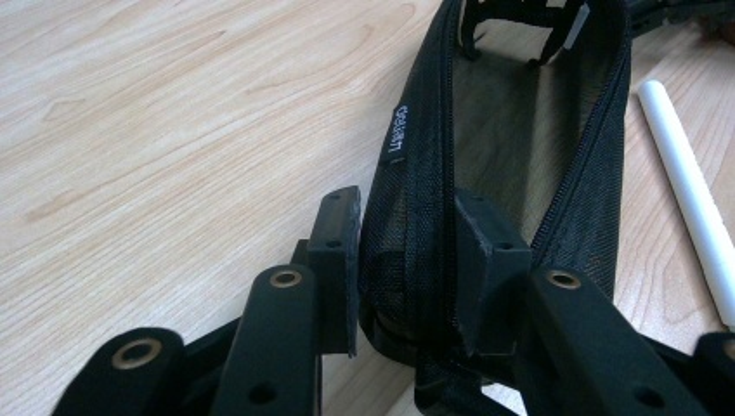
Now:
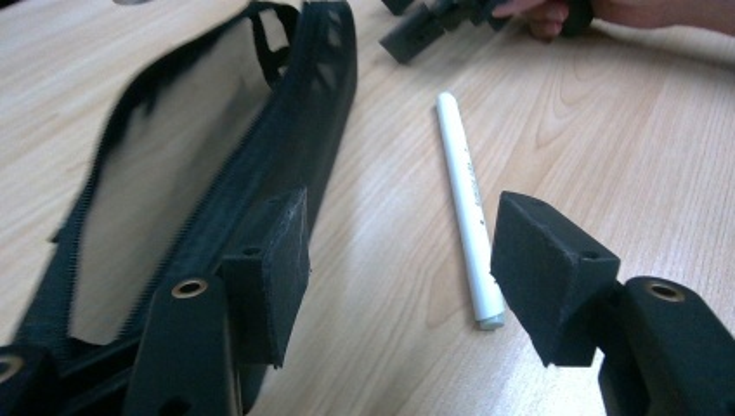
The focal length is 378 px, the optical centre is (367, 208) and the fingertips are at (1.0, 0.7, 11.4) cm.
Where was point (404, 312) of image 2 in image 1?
[639, 302]
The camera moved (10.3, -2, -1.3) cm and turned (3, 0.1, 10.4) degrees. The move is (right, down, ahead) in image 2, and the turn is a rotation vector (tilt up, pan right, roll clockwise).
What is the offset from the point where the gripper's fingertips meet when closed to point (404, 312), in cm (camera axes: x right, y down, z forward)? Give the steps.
Same point in image 1: (639, 302)
Lens distortion: small
Corrected for the turn = (639, 302) rotated by (-3, -0.1, -10.4) degrees = (655, 272)
Parallax in x = 655 − 404 = 251 px
Pixels from centre = 655 − 367 = 288 px
Depth = (focal length × move right − pixels from centre × move ahead) / parallax = (378 × 10.3 − 288 × (-1.3)) / 251 = (3893.4 − (-374.4)) / 251 = 4267.8 / 251 = 17.0 cm
Right of the camera = (x − centre x) × depth / focal length = (404 − 367) × 17.0 / 378 = 1.7 cm
Down from the camera = (y − centre y) × depth / focal length = (312 − 208) × 17.0 / 378 = 4.7 cm
Offset = (right, down, depth) − fingertips = (1.7, 4.7, 17.0) − (1.0, 0.7, 11.4) = (0.7, 4.0, 5.6) cm
Between the fingers? no
